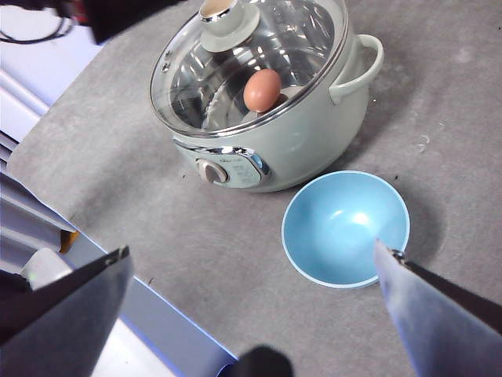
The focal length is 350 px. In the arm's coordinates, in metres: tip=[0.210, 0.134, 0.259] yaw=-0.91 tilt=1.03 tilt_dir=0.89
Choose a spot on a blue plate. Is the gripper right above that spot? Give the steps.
Blue plate: pixel (335, 217)
Going straight down, the gripper lands at: (350, 365)
Gap right in the image: about 0.008 m (measured in the arm's xy plane; from this camera angle, the point appears left of the landing spot)
Gap up in the image: about 0.141 m
Image right, in the arm's axes = (cos(yaw), sin(yaw)) = (cos(-0.91), sin(-0.91)) = (0.614, -0.790)
Image up, in the arm's axes = (-sin(yaw), cos(yaw)) = (0.790, 0.614)
Move = gap right * image right + gap up * image up = 0.008 * (0.614, -0.790) + 0.141 * (0.790, 0.614) = (0.116, 0.080) m
Goal = tip + move = (0.210, 0.134) + (0.116, 0.080) = (0.326, 0.214) m
Distance to move = sqrt(0.116^2 + 0.080^2) = 0.141 m
Lined up (within 0.02 m)? 0.141 >= 0.02, so no
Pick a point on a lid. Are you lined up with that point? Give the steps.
Lid: pixel (296, 39)
Going straight down, the gripper lands at: (350, 365)
Gap right in the image: about 0.000 m
Gap up in the image: about 0.346 m
Image right, in the arm's axes = (cos(yaw), sin(yaw)) = (cos(-0.91), sin(-0.91)) = (0.614, -0.790)
Image up, in the arm's axes = (-sin(yaw), cos(yaw)) = (0.790, 0.614)
Move = gap right * image right + gap up * image up = 0.000 * (0.614, -0.790) + 0.346 * (0.790, 0.614) = (0.273, 0.212) m
Goal = tip + move = (0.210, 0.134) + (0.273, 0.212) = (0.483, 0.346) m
Distance to move = sqrt(0.273^2 + 0.212^2) = 0.346 m
Lined up (within 0.02 m)? 0.346 >= 0.02, so no
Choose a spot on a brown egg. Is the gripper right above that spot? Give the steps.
Brown egg: pixel (262, 89)
Going straight down, the gripper lands at: (350, 365)
Gap right in the image: about -0.050 m
Gap up in the image: about 0.290 m
Image right, in the arm's axes = (cos(yaw), sin(yaw)) = (cos(-0.91), sin(-0.91)) = (0.614, -0.790)
Image up, in the arm's axes = (-sin(yaw), cos(yaw)) = (0.790, 0.614)
Move = gap right * image right + gap up * image up = -0.050 * (0.614, -0.790) + 0.290 * (0.790, 0.614) = (0.198, 0.218) m
Goal = tip + move = (0.210, 0.134) + (0.198, 0.218) = (0.408, 0.352) m
Distance to move = sqrt(0.198^2 + 0.218^2) = 0.294 m
Lined up (within 0.02 m)? 0.294 >= 0.02, so no
